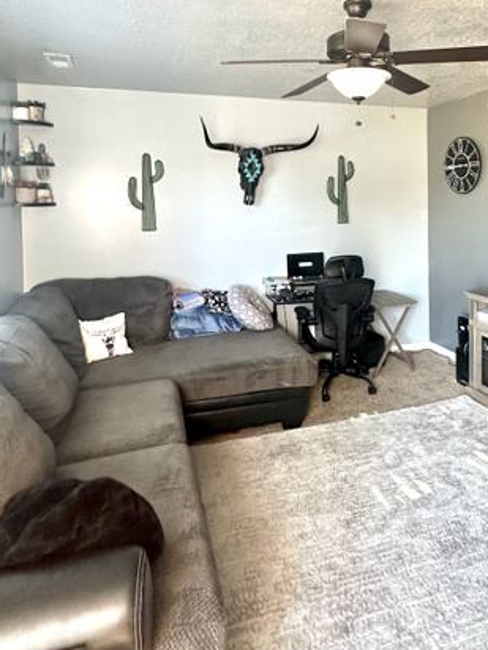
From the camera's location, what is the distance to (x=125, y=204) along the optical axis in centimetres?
402

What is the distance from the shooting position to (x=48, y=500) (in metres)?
1.57

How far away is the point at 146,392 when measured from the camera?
9.60 feet

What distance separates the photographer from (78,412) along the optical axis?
2.73 metres

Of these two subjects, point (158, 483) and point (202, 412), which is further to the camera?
point (202, 412)

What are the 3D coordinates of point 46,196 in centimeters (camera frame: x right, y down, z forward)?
(-152, -106, 362)

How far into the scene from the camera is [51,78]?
3.42 meters

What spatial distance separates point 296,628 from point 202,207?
3160mm

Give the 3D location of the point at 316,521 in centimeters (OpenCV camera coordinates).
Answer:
(39, 90, 247)

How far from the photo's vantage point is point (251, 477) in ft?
9.36

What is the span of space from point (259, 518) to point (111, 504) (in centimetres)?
115

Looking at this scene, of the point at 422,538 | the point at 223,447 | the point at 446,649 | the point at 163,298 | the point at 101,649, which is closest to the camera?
the point at 101,649

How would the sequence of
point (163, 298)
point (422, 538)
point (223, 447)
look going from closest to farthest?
point (422, 538) → point (223, 447) → point (163, 298)

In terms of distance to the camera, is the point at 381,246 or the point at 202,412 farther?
the point at 381,246

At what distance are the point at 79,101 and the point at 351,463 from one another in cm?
349

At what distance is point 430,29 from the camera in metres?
2.10

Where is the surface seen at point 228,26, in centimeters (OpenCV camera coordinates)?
(-10, -167, 221)

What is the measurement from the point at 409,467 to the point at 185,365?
5.09 feet

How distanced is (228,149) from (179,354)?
1880 millimetres

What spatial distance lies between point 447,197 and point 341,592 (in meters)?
3.56

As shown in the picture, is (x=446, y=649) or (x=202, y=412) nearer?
(x=446, y=649)

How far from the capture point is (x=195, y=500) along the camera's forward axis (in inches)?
77.7

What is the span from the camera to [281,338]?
12.2 ft
